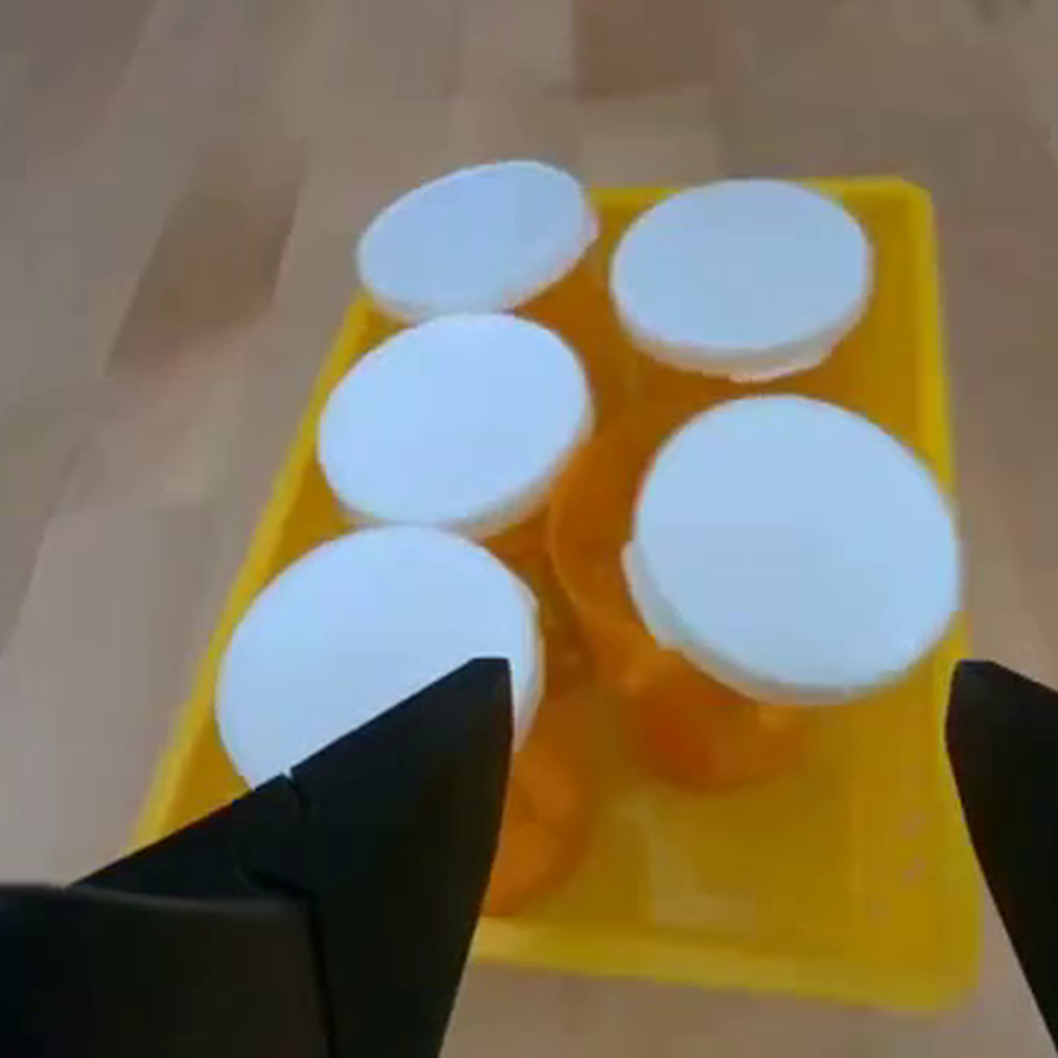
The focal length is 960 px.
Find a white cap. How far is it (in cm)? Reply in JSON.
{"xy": [395, 603], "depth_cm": 13.4}
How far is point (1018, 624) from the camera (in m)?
0.191
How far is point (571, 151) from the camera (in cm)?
30.0
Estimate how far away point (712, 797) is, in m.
0.177
